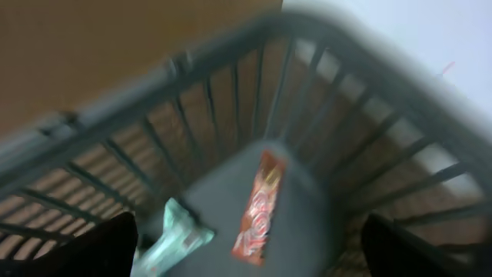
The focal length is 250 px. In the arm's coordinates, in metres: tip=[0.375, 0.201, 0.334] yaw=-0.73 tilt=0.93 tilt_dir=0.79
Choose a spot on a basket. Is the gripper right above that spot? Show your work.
Basket: at (231, 101)
Where the gripper would land: (231, 255)
Offset right in the image ≈ -0.009 m
Offset up in the image ≈ 0.169 m
Image right, in the arm's axes = (cos(yaw), sin(yaw)) = (cos(-0.73), sin(-0.73)) = (0.745, -0.667)
Image up, in the arm's axes = (-sin(yaw), cos(yaw)) = (0.667, 0.745)
Move = offset right × image right + offset up × image up = -0.009 × (0.745, -0.667) + 0.169 × (0.667, 0.745) = (0.106, 0.132) m
Goal = tip + move = (0.375, 0.201) + (0.106, 0.132) = (0.481, 0.333) m
Length of the move = √(0.106² + 0.132²) = 0.169 m
Lined up (within 0.02 m)? 0.169 ≥ 0.02, so no
